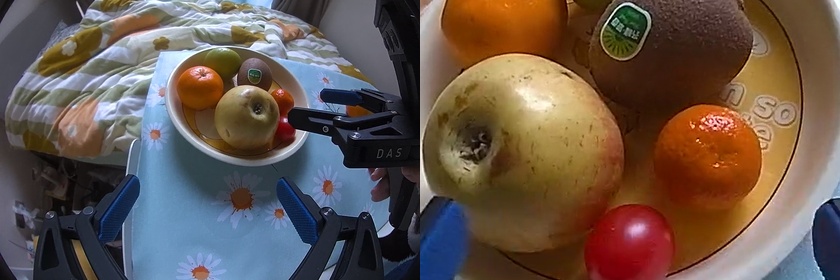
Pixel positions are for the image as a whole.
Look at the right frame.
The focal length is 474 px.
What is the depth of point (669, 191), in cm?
15.6
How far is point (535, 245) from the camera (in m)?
0.15
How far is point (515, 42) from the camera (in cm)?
19.0
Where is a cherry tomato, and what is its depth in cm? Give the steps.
Position in the image: (629, 251)
Endpoints: (584, 252), (674, 252)
Apparent size = 674 - 584 = 90 px
True size: about 2.9 cm
Depth = focal length * true size / apparent size = 474 * 2.9 / 90 = 15.3 cm
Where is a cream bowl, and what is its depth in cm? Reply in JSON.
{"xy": [835, 45], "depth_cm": 16.4}
